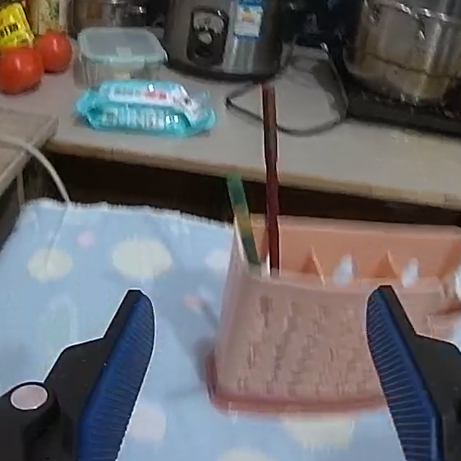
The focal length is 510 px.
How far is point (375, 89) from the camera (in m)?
0.898
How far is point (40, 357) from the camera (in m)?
0.361
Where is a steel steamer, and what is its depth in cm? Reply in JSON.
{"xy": [427, 2], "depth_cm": 78.8}
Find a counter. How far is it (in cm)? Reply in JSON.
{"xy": [338, 159], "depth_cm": 74.2}
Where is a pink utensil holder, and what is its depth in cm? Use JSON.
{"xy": [299, 348], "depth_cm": 33.3}
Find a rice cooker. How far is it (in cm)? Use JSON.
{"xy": [228, 8], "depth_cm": 87.1}
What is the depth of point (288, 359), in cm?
33.8
